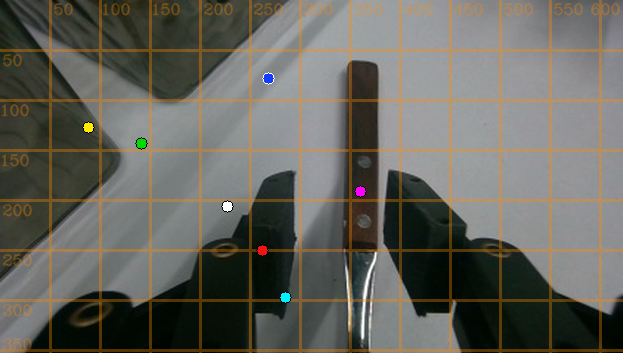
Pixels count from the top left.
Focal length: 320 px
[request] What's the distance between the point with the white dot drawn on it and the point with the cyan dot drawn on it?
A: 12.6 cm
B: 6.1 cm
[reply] B
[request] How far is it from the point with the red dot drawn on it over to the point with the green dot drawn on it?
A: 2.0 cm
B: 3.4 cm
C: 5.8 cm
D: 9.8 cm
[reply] D
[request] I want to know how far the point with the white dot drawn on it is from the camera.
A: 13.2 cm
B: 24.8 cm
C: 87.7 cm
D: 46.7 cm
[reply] A
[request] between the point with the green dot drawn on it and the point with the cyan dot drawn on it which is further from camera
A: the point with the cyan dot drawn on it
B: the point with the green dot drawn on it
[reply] B
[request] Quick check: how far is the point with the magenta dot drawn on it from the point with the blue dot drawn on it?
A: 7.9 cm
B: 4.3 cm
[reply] A
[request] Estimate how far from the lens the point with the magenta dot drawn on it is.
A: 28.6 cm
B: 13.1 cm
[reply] B
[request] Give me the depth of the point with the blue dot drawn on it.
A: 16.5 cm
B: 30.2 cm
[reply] A
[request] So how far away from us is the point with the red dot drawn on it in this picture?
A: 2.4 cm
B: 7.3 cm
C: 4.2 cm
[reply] B
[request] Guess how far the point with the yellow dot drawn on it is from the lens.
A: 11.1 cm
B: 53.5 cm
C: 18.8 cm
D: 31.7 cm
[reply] A
